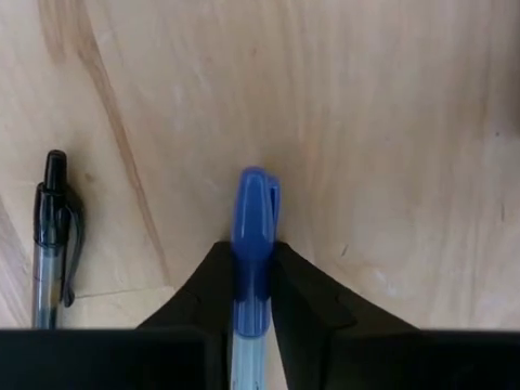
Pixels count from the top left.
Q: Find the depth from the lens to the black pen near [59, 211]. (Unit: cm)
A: 10.2 centimeters
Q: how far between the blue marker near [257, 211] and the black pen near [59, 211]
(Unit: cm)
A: 5.7 centimeters
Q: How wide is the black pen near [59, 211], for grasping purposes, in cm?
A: 1.4 centimeters
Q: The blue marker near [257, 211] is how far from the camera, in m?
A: 0.094 meters
